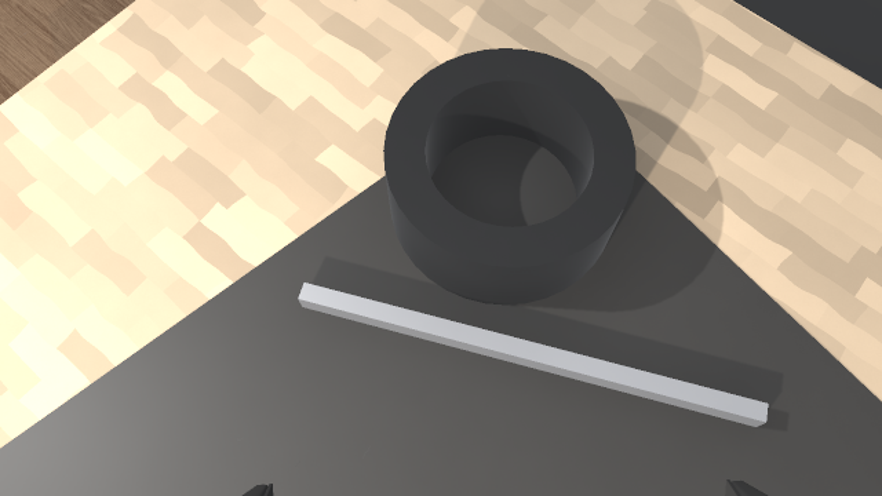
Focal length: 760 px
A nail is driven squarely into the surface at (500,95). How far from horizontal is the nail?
about 0°
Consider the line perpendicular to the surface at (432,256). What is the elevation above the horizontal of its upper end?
about 0°
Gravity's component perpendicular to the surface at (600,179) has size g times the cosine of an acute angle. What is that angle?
about 0°
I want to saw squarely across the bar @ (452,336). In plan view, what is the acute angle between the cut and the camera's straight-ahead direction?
about 15°
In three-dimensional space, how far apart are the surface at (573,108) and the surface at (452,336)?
about 12 cm
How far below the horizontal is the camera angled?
about 67°
